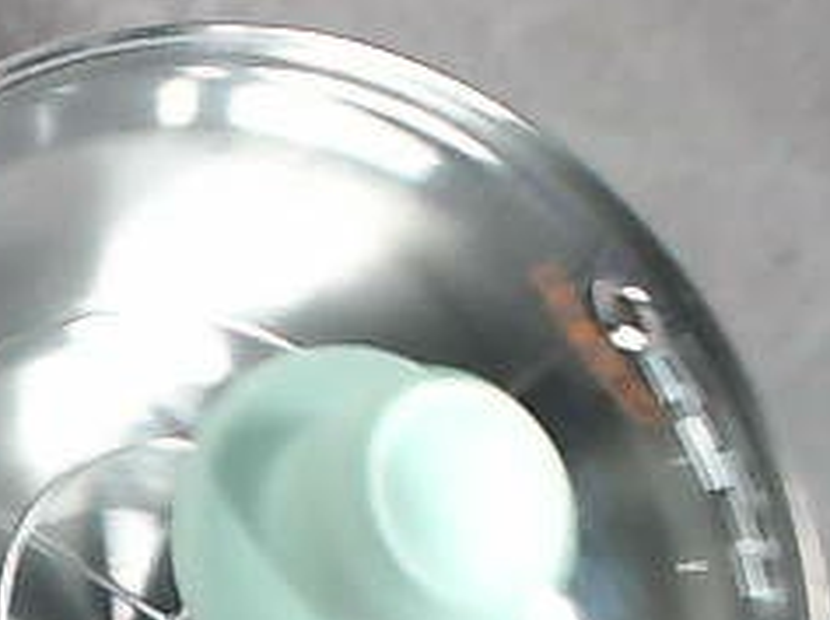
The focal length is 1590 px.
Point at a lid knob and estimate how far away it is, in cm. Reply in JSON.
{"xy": [376, 506], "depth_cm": 16.8}
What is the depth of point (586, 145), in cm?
43.8
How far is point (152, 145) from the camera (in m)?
0.23
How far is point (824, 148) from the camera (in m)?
0.47
